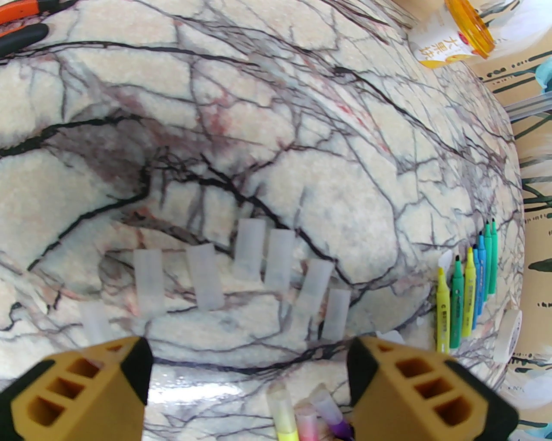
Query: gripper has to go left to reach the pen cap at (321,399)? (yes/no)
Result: no
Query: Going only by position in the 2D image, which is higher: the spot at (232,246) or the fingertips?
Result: the spot at (232,246)
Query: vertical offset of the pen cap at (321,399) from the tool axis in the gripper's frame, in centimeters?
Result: 12.4 cm down
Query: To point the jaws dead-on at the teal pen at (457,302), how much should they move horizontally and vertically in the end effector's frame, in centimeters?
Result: 24.6 cm right; 12.3 cm down
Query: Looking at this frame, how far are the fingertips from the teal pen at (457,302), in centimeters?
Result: approximately 29.4 cm
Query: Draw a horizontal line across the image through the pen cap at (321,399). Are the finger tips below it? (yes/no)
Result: no
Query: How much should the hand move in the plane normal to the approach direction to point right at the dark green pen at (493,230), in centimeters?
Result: 38.4 cm right; 8.5 cm down
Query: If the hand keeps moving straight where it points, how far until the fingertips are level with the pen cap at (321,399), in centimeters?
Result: approximately 3.0 cm
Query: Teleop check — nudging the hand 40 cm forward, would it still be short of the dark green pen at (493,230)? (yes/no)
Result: no
